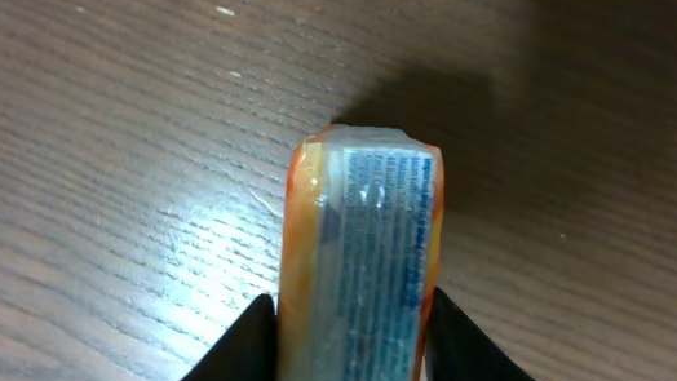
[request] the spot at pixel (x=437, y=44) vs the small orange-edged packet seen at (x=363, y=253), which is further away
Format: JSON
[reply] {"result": "spot at pixel (x=437, y=44)"}
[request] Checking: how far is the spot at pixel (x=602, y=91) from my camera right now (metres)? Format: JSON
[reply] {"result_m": 0.114}
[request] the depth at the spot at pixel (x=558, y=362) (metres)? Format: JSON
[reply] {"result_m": 0.130}
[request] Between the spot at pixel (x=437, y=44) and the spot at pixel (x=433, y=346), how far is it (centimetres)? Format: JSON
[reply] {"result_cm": 7.9}
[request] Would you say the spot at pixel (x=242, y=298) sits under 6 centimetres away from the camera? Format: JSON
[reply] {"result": false}
